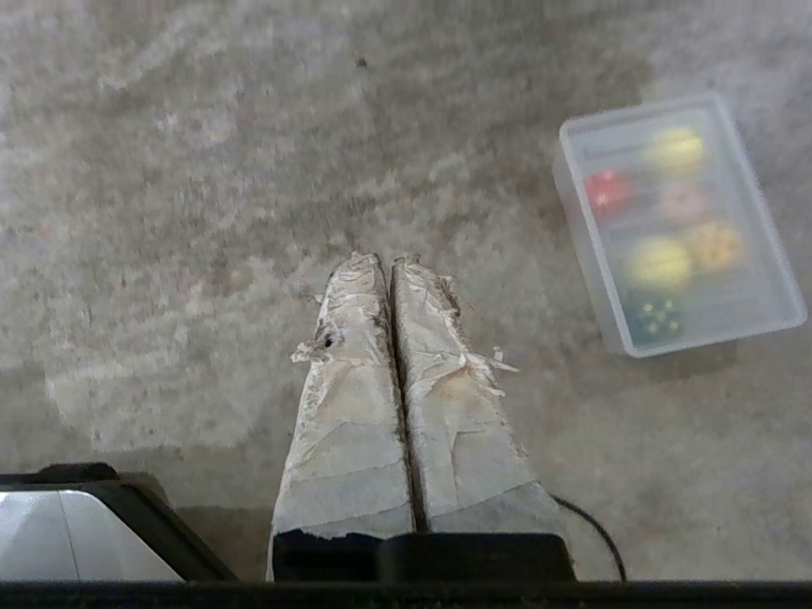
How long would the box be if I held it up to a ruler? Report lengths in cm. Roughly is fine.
27 centimetres
